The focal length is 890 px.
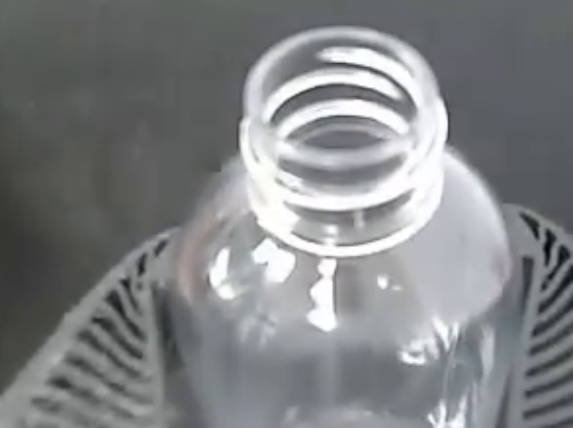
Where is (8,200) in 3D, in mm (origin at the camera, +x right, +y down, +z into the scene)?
(-64, -4, 218)

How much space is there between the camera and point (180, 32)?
248mm

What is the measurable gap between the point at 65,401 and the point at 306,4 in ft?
0.581

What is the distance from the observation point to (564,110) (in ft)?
0.756

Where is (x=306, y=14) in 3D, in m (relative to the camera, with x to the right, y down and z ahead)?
(0.005, -0.057, 0.251)

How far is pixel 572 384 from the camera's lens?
98mm

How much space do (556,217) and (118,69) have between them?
120mm

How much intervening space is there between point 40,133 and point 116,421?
5.65 inches

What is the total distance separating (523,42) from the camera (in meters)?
0.244

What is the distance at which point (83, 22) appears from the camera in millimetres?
249

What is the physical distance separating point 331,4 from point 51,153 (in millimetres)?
88

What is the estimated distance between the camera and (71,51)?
244 millimetres

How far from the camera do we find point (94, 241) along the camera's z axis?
0.212 m

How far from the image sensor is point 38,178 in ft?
0.726

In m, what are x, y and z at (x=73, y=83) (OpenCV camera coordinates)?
(-0.055, -0.034, 0.238)

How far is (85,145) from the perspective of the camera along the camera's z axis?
227 mm
